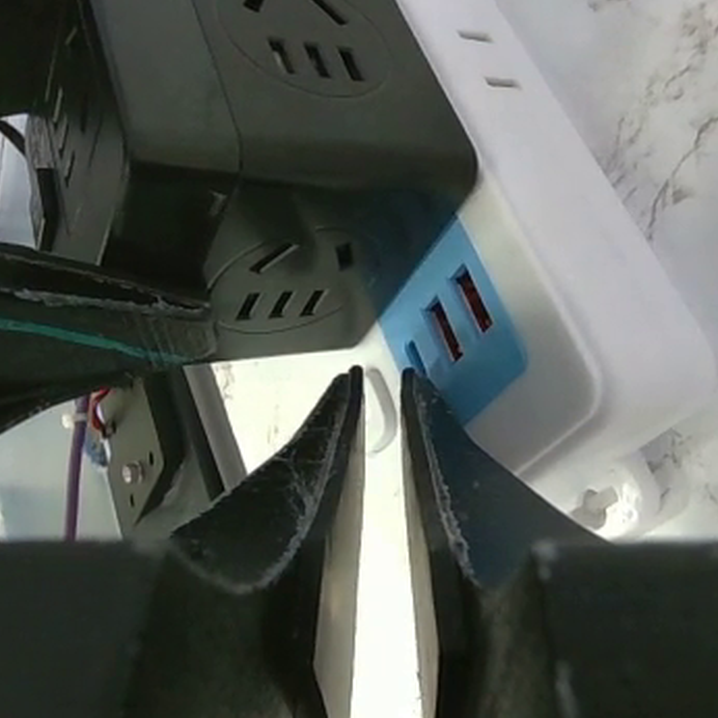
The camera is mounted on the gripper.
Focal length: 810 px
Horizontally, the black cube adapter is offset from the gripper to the left.
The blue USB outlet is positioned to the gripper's right.
